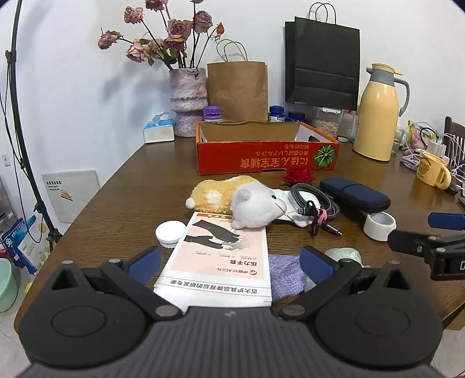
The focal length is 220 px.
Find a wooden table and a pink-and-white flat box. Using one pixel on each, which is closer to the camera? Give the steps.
Wooden table: pixel (139, 186), depth ≈ 41.6 cm
Pink-and-white flat box: pixel (221, 256), depth ≈ 20.6 cm
Compare the depths: 20.6 < 41.6
Answer: pink-and-white flat box
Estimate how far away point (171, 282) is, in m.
0.17
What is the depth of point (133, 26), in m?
0.59
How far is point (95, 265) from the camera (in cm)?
23.0
